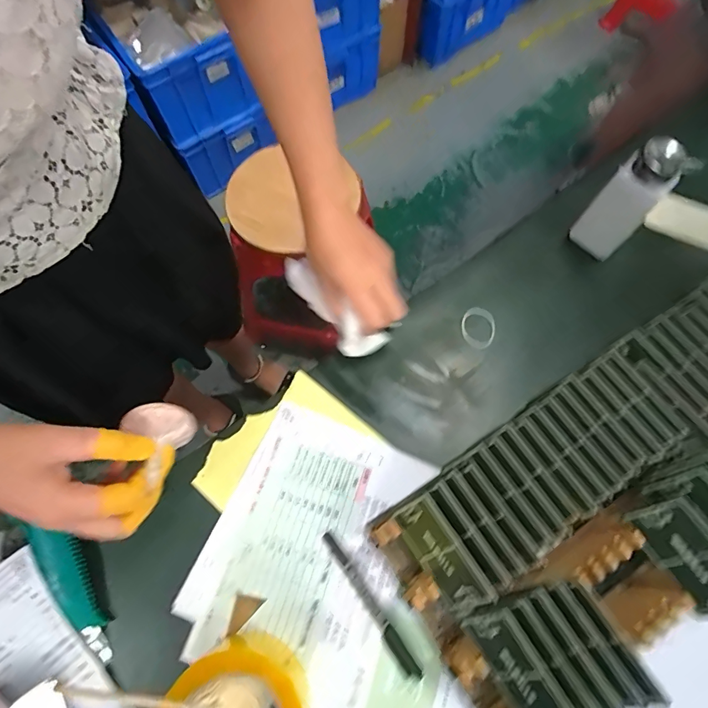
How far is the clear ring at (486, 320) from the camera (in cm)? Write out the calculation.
Opposite edges: (478, 306), (478, 350)
Physical size across the line of sight ~ 4.8 cm
Size in the image = 350 - 306 = 44 px
Focal length ~ 420 px
Distance = focal length * physical size / size in the image = 420 * 4.8 / 44 = 45.8 cm
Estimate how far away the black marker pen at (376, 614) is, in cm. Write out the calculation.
Opposite edges: (327, 531), (418, 680)
Physical size across the line of sight ~ 15.6 cm
Size in the image = sqrt((418 - 327)**2 + (680 - 531)**2) = 175 px
Distance = focal length * physical size / size in the image = 420 * 15.6 / 175 = 37.4 cm
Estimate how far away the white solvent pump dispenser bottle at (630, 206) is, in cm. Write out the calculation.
Opposite edges: (568, 232), (707, 232)
Physical size across the line of sight ~ 14.9 cm
Size in the image = 707 - 568 = 139 px
Distance = focal length * physical size / size in the image = 420 * 14.9 / 139 = 45.0 cm
